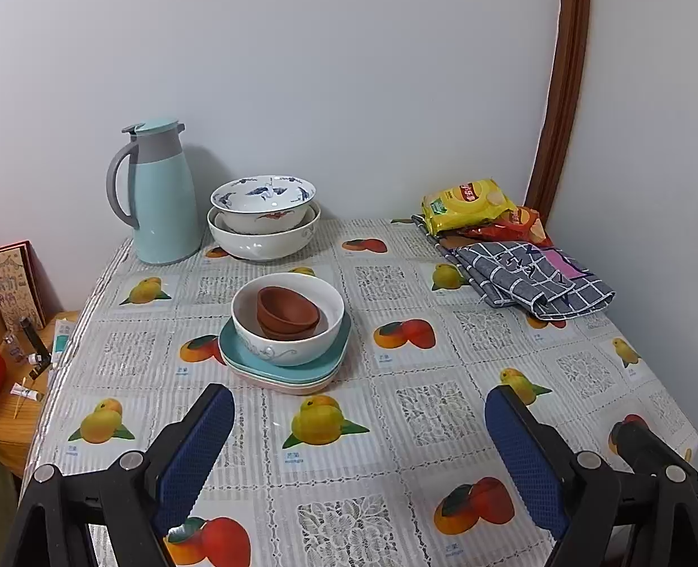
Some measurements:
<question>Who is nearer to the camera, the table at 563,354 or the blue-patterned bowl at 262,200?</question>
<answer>The table is nearer.</answer>
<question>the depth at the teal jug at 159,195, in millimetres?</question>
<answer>Its depth is about 481 mm.</answer>
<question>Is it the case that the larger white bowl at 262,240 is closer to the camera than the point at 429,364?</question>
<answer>No</answer>
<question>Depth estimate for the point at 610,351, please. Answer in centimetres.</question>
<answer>Looks like 42.9 cm.</answer>
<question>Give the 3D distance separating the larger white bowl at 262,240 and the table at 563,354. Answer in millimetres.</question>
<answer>~478 mm</answer>
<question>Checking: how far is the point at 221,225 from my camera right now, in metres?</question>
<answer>I'd estimate 0.552 m.</answer>
